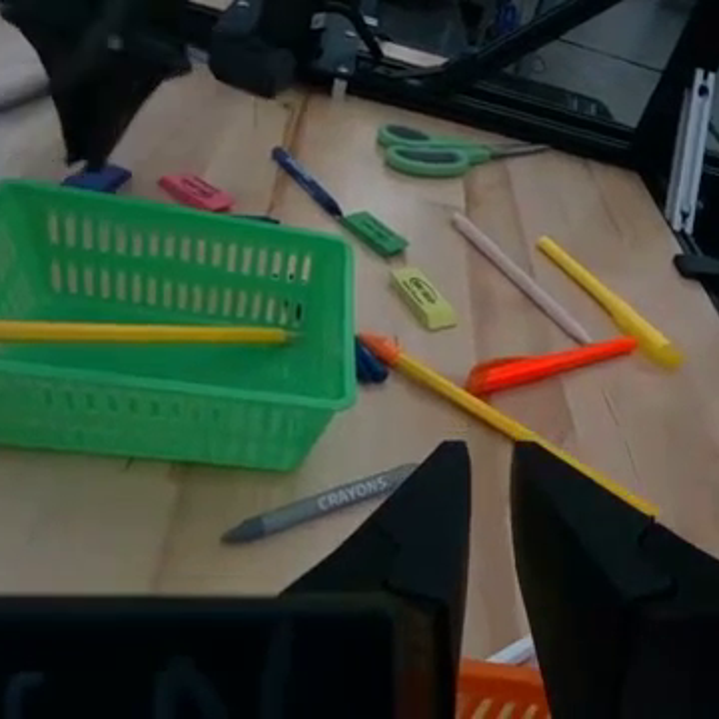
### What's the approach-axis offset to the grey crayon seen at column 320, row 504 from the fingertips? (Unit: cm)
That'd be 13.0cm.

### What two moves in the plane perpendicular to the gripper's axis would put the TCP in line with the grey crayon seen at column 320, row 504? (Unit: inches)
Move the gripper 2.3in to the left and 3.4in down.

